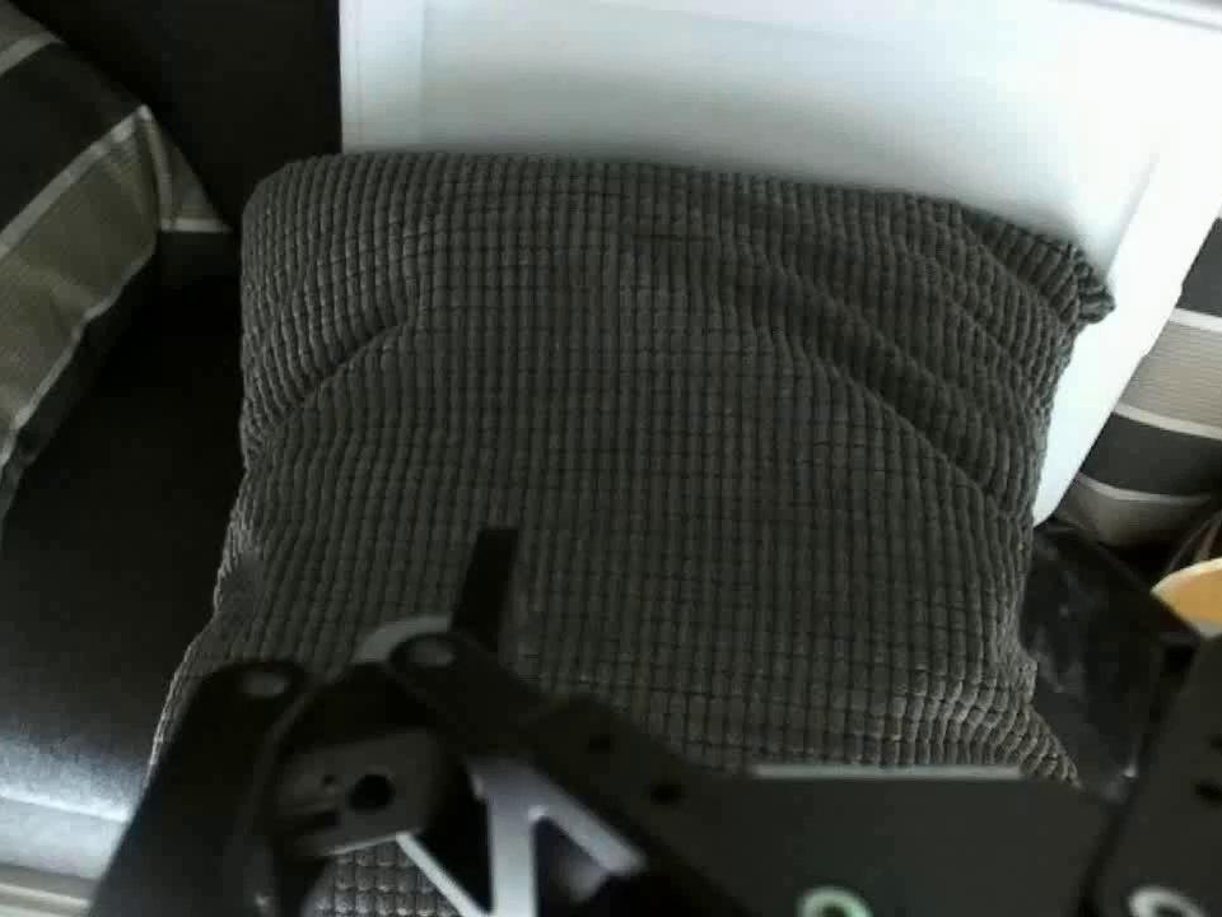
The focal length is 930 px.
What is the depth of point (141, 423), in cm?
72.6
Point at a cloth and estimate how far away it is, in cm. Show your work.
Location: (694, 371)
Opposite edges: (242, 443), (1035, 483)
Span in the image = sqrt((1035 - 242)^2 + (483 - 443)^2) = 794 px
Real span ≈ 47.5 cm
Depth = focal length * real span / span in the image = 930 * 47.5 / 794 = 55.6 cm
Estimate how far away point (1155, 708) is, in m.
0.125
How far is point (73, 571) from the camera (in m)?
0.698
